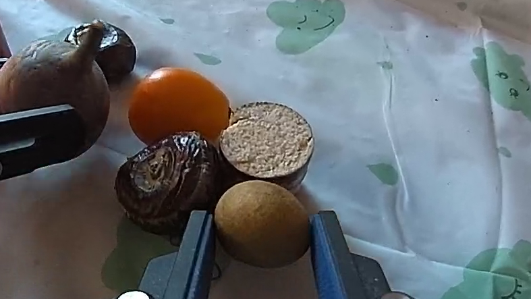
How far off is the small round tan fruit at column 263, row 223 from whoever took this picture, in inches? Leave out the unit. 4.3
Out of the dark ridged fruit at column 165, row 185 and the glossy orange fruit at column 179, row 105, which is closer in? dark ridged fruit
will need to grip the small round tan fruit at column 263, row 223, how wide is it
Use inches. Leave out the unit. 1.0
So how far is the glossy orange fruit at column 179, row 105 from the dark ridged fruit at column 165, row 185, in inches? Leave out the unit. 1.4
